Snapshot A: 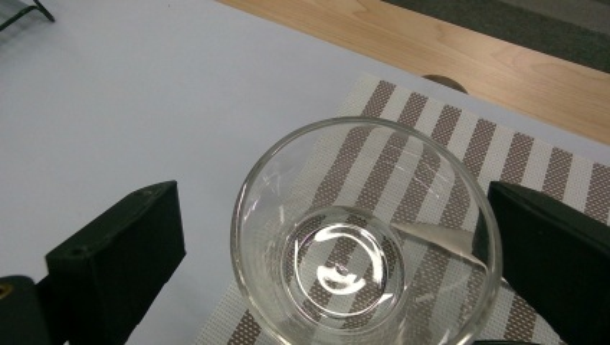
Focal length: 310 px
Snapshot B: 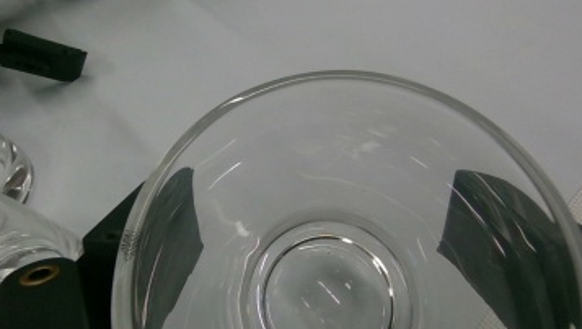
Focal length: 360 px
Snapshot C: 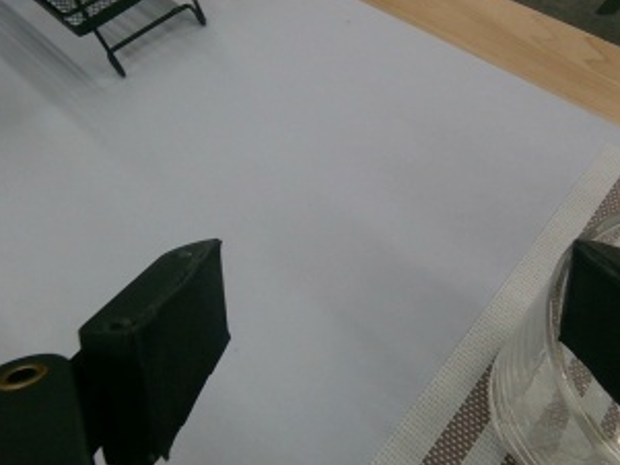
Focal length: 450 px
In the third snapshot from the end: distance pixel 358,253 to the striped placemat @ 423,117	10 centimeters
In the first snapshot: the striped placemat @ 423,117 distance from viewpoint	20 centimeters
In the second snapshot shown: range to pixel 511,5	22 centimeters
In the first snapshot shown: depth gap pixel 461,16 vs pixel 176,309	104 centimeters
